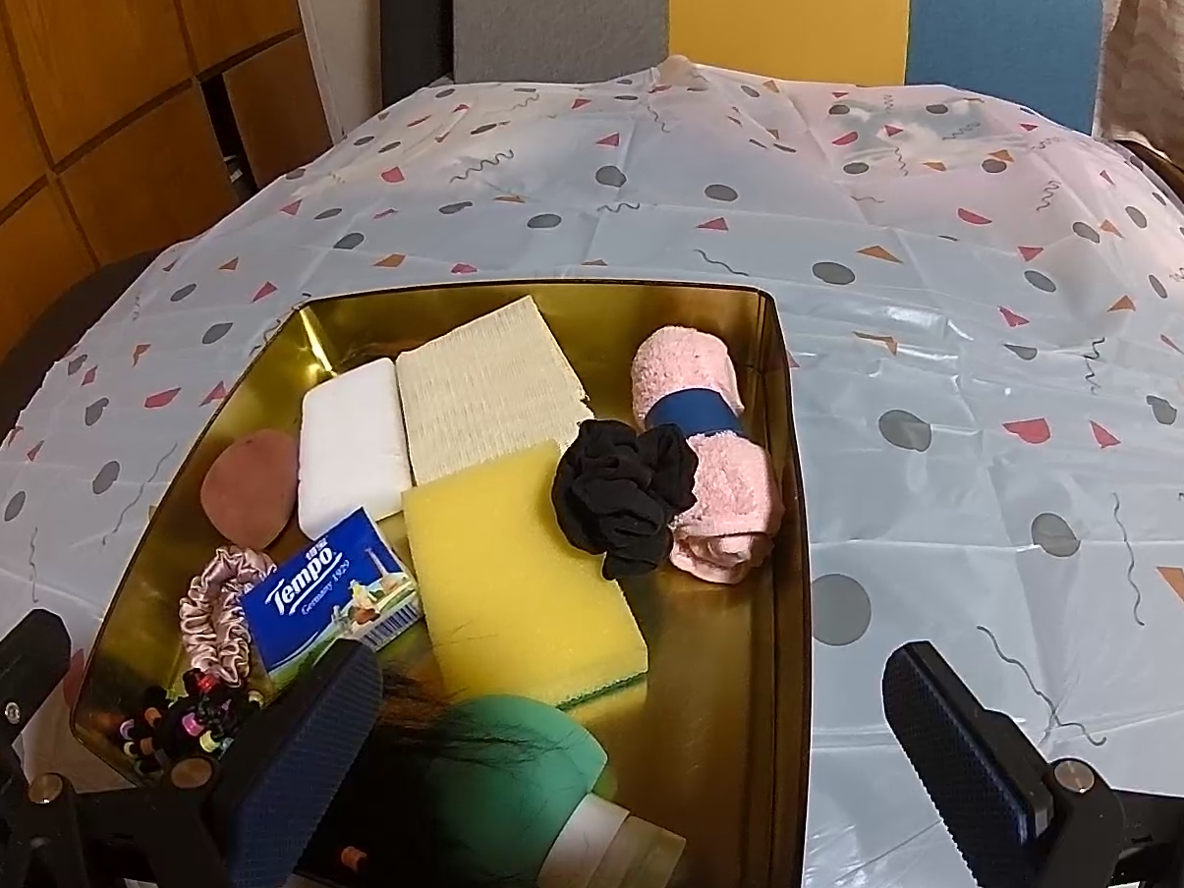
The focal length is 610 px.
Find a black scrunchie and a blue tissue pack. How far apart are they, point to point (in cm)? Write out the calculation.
Black scrunchie: at (628, 488), depth ≈ 19.4 cm
Blue tissue pack: at (331, 590), depth ≈ 21.6 cm
Difference across the image ≈ 12.5 cm
Depth difference = 21.6 − 19.4 = 2.2 cm
Distance = √(difference across the image² + depth difference²) = √(12.5² + 2.2²) = 12.7 cm
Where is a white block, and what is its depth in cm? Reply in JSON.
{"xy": [354, 438], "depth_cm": 27.7}
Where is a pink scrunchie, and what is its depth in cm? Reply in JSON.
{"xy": [212, 610], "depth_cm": 22.3}
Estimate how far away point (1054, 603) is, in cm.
23.0
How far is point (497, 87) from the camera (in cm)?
71.1
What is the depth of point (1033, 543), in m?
0.253
